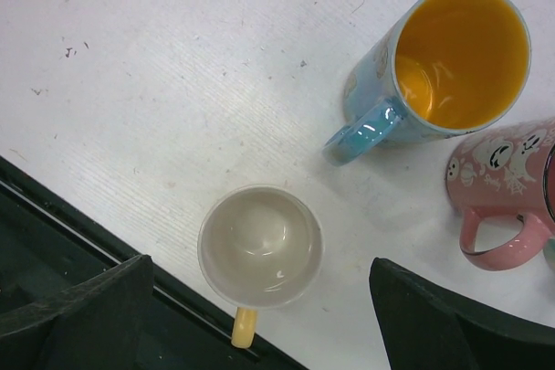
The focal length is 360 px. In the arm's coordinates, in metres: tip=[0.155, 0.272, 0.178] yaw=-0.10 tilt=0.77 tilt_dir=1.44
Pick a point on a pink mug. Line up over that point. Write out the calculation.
Pink mug: pixel (517, 183)
Going straight down, the gripper lands at: (258, 219)
Offset right in the image ≈ 0.170 m
Offset up in the image ≈ 0.033 m
Image right, in the arm's axes = (cos(yaw), sin(yaw)) = (cos(-0.10), sin(-0.10)) = (0.995, -0.100)
Image up, in the arm's axes = (-sin(yaw), cos(yaw)) = (0.100, 0.995)
Move = offset right · image right + offset up · image up = 0.170 · (0.995, -0.100) + 0.033 · (0.100, 0.995) = (0.172, 0.016) m
New position = tip + move = (0.155, 0.272) + (0.172, 0.016) = (0.327, 0.288) m
Distance to move = √(0.172² + 0.016²) = 0.173 m
Lined up already (within 0.02 m)? 0.173 ≥ 0.02, so no
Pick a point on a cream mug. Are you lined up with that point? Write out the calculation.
Cream mug: pixel (261, 246)
Going straight down, the gripper lands at: (258, 219)
Offset right in the image ≈ 0.003 m
Offset up in the image ≈ -0.025 m
Image right, in the arm's axes = (cos(yaw), sin(yaw)) = (cos(-0.10), sin(-0.10)) = (0.995, -0.100)
Image up, in the arm's axes = (-sin(yaw), cos(yaw)) = (0.100, 0.995)
Move = offset right · image right + offset up · image up = 0.003 · (0.995, -0.100) + (-0.025) · (0.100, 0.995) = (0.000, -0.025) m
New position = tip + move = (0.155, 0.272) + (0.000, -0.025) = (0.155, 0.247) m
Distance to move = √(0.000² + (-0.025)²) = 0.025 m
Lined up (within 0.02 m)? 0.025 ≥ 0.02, so no
